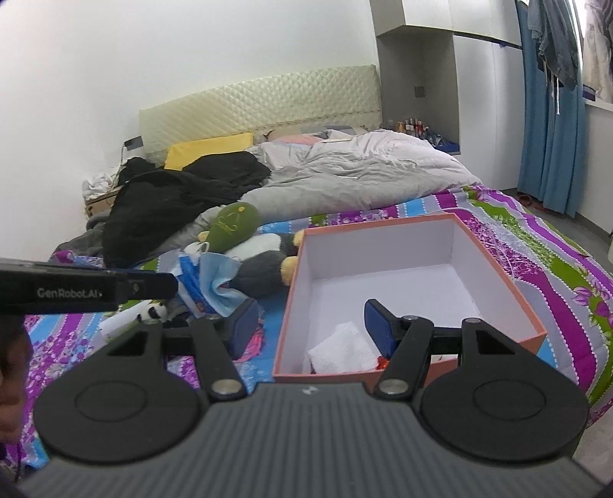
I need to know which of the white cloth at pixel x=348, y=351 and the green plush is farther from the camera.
the green plush
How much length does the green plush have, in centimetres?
12.4 cm
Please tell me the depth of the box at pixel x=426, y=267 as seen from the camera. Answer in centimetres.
56.7 cm
